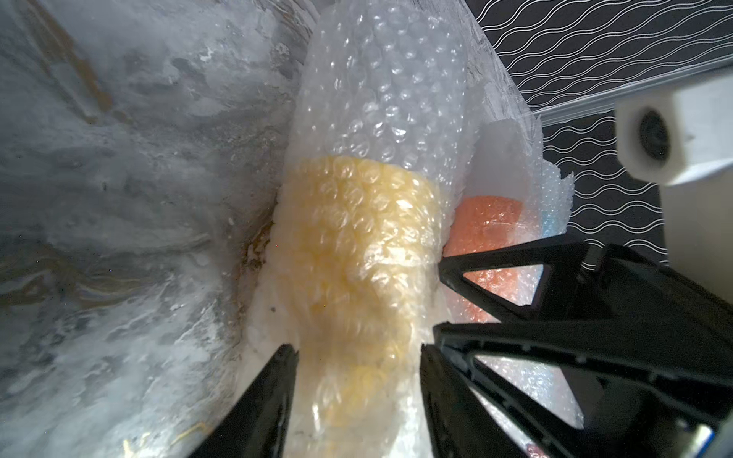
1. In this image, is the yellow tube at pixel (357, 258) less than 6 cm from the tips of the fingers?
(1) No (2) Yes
2
